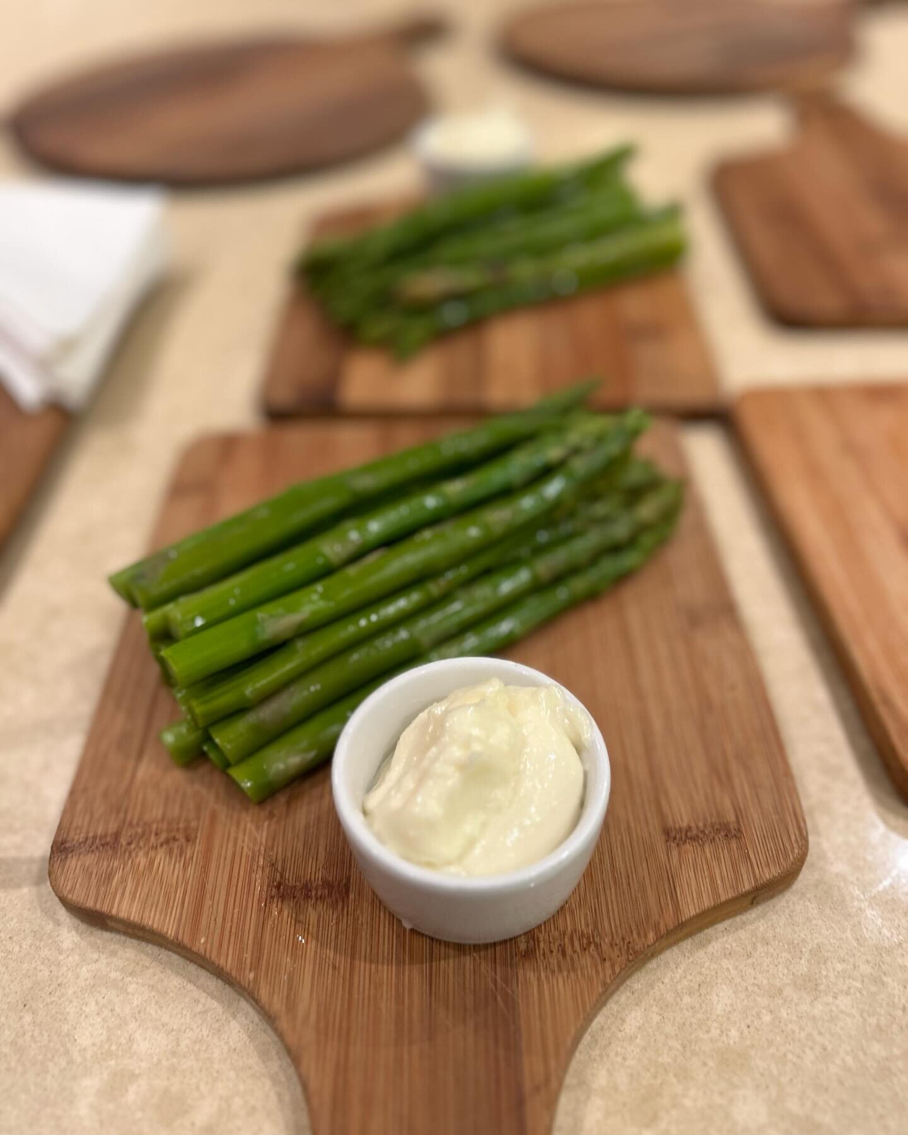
How far does the round wooden board @ (222, 111) lie from the point of view of this shot? About 0.717 meters.
Give the depth of the blurred wooden serving board @ (497, 354) relative to the camera. The camera is 0.537 meters from the blurred wooden serving board @ (497, 354).
How far is the bundle of asparagus @ (391, 578) from where the picture was taken? Looks like 0.396 meters.
